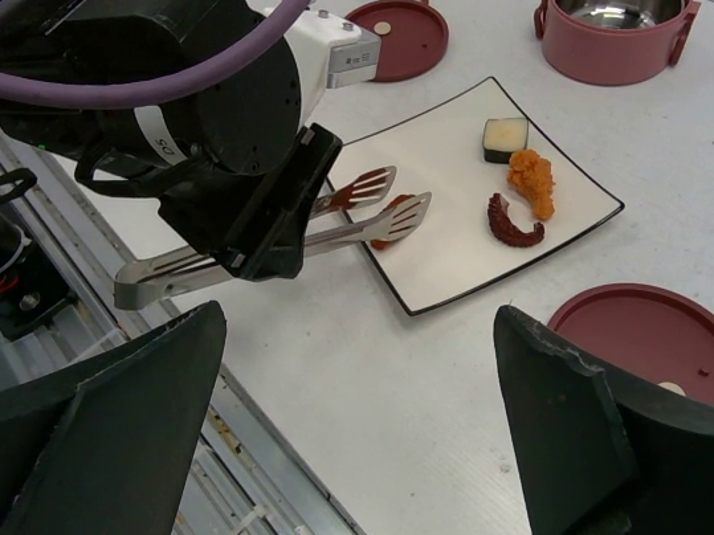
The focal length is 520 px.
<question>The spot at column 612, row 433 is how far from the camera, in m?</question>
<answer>0.074 metres.</answer>
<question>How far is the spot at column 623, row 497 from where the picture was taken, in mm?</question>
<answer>71 millimetres.</answer>
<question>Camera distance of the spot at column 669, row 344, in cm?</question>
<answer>38.5 centimetres.</answer>
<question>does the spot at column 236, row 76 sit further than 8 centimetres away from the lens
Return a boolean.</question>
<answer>True</answer>
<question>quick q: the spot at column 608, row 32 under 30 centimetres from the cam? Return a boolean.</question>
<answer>False</answer>
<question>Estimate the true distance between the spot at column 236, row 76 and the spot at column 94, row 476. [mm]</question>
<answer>135 millimetres.</answer>
